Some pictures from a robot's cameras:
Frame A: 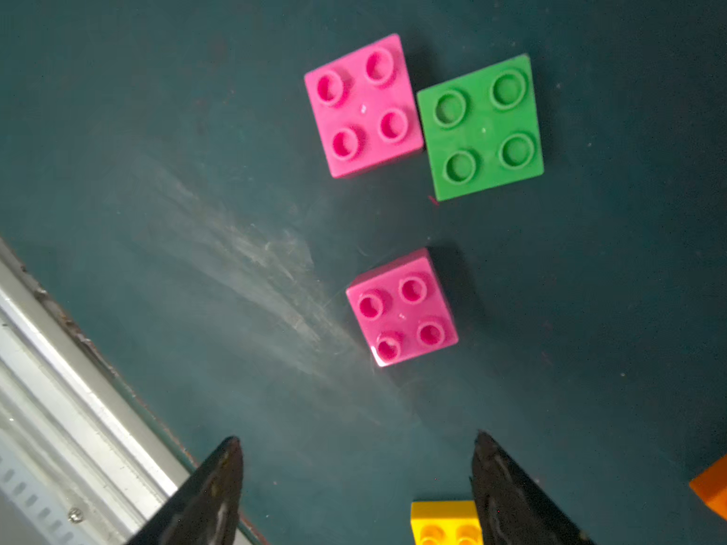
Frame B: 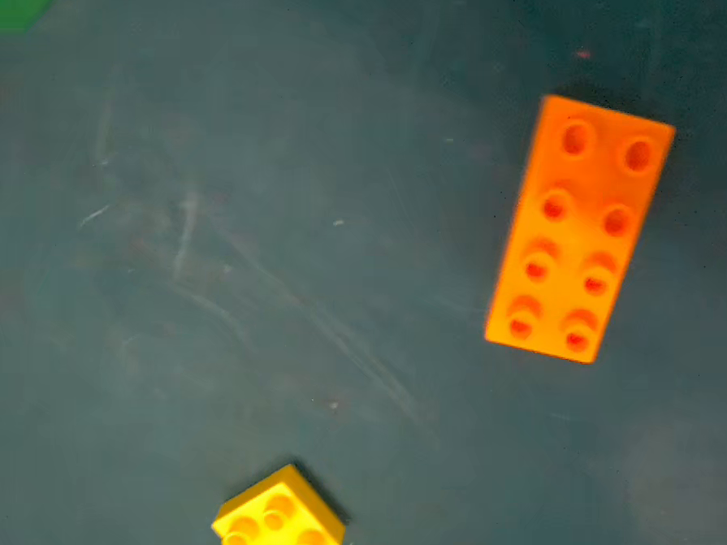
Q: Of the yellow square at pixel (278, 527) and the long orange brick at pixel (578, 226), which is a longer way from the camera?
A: The yellow square
